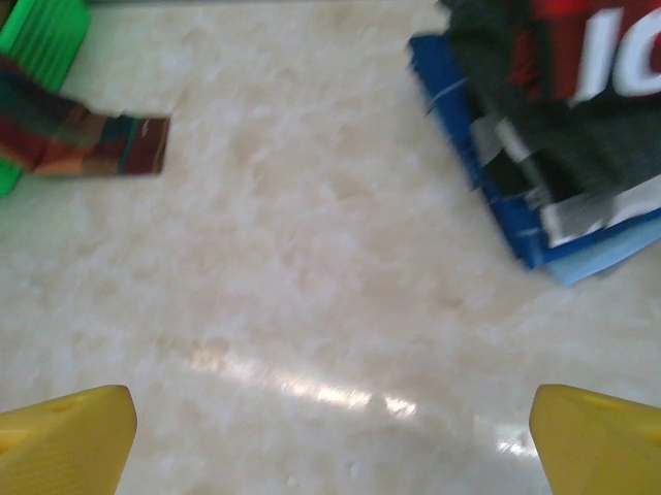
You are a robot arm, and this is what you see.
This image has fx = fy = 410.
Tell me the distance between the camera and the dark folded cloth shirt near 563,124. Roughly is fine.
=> 23 centimeters.
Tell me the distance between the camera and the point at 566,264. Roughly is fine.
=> 30 centimeters.
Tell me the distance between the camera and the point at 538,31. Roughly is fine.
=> 20 centimeters.
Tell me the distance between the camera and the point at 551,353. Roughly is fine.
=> 31 centimeters.
